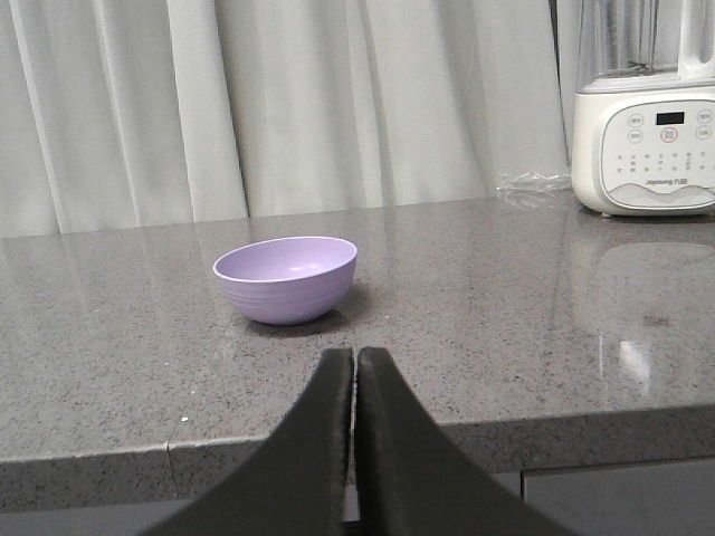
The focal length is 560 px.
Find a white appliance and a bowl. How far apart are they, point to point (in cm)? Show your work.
White appliance: pixel (644, 123), depth ≈ 67.2 cm
Bowl: pixel (284, 281), depth ≈ 45.0 cm
Offset across the image ≈ 44.1 cm
Depth offset = 67.2 − 45.0 = 22.2 cm
Straight-line distance = √(offset across the image² + depth offset²) = √(44.1² + 22.2²) = 49.4 cm
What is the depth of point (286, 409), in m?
0.375
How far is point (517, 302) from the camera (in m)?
0.513
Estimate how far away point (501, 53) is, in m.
0.919
